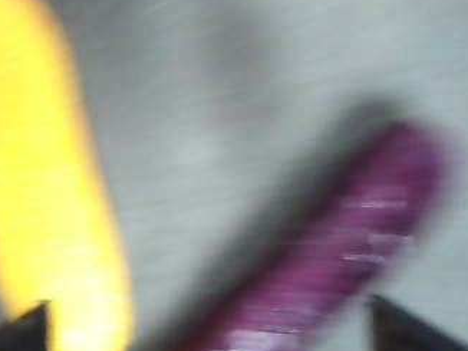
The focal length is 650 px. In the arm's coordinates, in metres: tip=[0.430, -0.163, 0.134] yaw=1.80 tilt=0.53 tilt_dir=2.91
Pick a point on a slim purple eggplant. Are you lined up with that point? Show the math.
Slim purple eggplant: pixel (309, 275)
Spot straight below the gripper: (132, 292)
Gap right in the picture ~ 0.059 m
Gap up in the picture ~ 0.007 m
Picture right, in the arm's axes = (cos(yaw), sin(yaw)) = (cos(1.80), sin(1.80)) = (-0.227, 0.974)
Picture up, in the arm's axes = (-sin(yaw), cos(yaw)) = (-0.974, -0.227)
Move = gap right * picture right + gap up * picture up = 0.059 * (-0.227, 0.974) + 0.007 * (-0.974, -0.227) = (-0.020, 0.056) m
Goal = tip + move = (0.430, -0.163) + (-0.020, 0.056) = (0.410, -0.107) m
Length of the move = sqrt((-0.020)**2 + 0.056**2) = 0.059 m
Lined up (within 0.02 m)? 0.059 >= 0.02, so no
